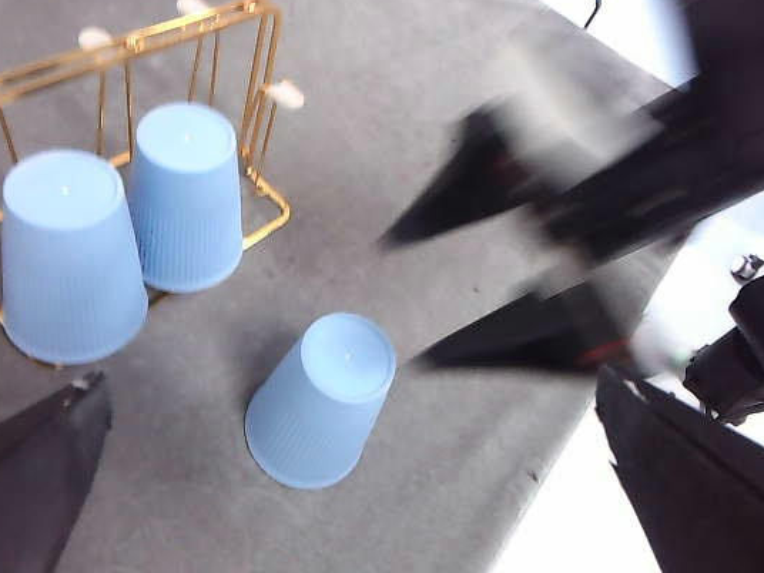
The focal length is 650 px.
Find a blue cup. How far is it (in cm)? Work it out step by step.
Position in the image: (314, 409)
Edge pixels: (271, 375), (372, 425)
Apparent span = √((372 − 271)² + (425 − 375)²) = 113 px
Real span ≈ 6.8 cm
Distance from the camera = focal length × real span ÷ apparent span = 650 × 6.8 ÷ 113 = 39.1 cm
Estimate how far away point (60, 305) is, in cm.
35.6
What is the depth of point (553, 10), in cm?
93.5
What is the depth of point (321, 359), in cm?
35.2
